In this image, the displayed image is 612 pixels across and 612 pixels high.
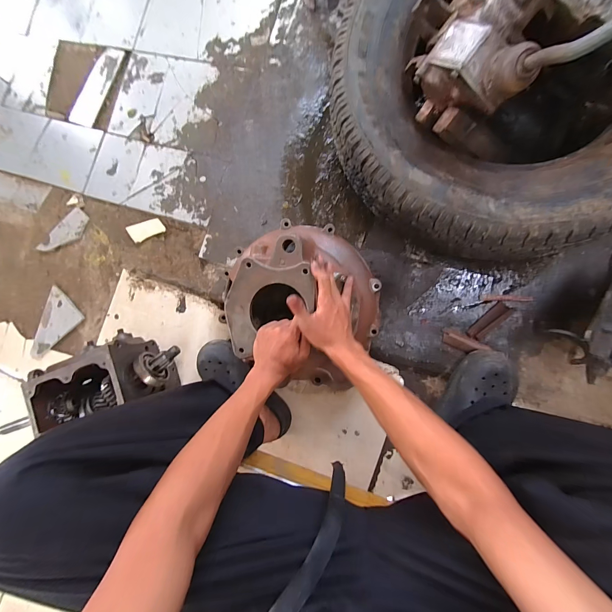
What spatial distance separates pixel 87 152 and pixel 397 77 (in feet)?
2.760

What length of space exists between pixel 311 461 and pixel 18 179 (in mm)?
1170

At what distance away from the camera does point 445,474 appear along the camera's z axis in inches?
13.03

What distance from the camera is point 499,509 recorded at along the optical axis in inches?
11.11

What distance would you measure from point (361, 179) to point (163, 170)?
55.8cm

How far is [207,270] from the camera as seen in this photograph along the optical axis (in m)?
0.757

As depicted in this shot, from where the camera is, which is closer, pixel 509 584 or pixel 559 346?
pixel 509 584

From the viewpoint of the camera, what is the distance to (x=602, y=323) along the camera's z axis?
493 millimetres

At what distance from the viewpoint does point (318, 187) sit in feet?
2.379

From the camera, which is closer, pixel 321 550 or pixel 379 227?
pixel 321 550

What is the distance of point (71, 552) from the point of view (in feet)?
0.909

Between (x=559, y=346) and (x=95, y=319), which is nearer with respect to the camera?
(x=559, y=346)

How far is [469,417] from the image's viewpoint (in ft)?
1.770

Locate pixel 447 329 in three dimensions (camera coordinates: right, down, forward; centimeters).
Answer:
(31.3, 5.3, 64.6)

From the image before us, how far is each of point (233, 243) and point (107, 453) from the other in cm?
53.3

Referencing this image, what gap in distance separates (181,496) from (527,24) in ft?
2.576

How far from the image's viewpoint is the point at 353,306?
57.2cm

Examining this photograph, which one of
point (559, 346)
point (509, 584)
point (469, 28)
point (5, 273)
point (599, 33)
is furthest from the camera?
point (5, 273)

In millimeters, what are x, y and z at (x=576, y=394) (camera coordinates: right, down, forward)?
(547, 179, 591)

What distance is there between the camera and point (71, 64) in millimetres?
874

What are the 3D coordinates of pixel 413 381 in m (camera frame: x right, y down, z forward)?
(0.246, 0.173, 0.670)

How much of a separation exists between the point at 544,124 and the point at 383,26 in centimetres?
39.8

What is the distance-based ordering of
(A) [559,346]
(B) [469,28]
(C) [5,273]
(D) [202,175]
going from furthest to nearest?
1. (C) [5,273]
2. (D) [202,175]
3. (A) [559,346]
4. (B) [469,28]
